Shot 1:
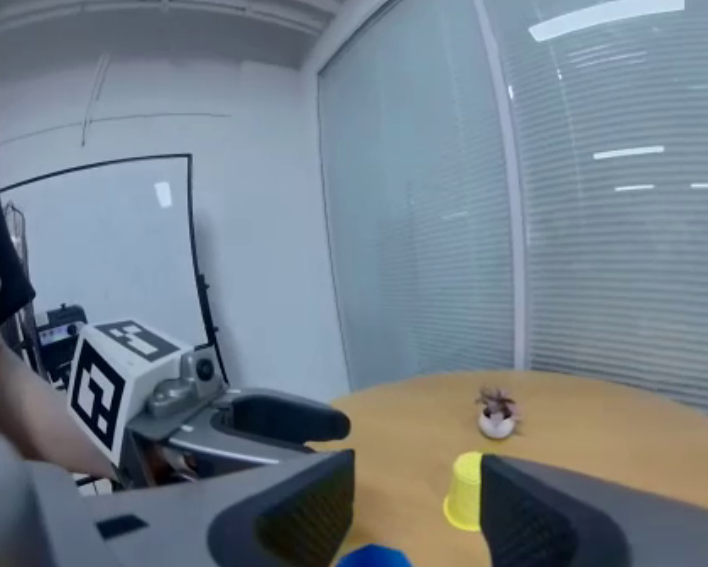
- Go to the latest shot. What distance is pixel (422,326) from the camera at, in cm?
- 96.5cm
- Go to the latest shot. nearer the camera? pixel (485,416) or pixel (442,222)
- pixel (485,416)
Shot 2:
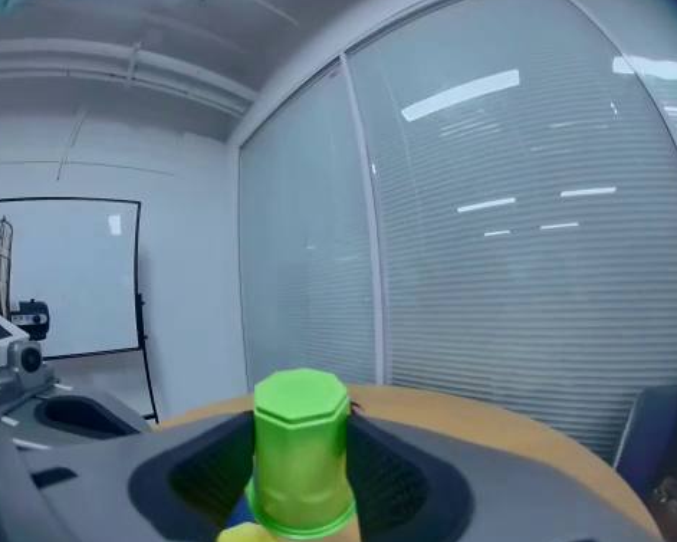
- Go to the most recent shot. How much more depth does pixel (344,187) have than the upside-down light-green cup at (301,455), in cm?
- 86.2cm
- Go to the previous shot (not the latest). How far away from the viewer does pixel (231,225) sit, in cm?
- 139.2cm
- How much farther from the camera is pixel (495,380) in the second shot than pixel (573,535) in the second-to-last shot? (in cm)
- 51.2cm
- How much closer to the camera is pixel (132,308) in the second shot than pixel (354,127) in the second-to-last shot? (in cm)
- 34.6cm
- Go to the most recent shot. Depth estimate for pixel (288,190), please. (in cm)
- 118.4cm
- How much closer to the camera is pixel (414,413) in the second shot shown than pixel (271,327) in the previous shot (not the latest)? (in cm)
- 94.4cm
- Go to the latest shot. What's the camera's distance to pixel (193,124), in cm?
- 156.7cm
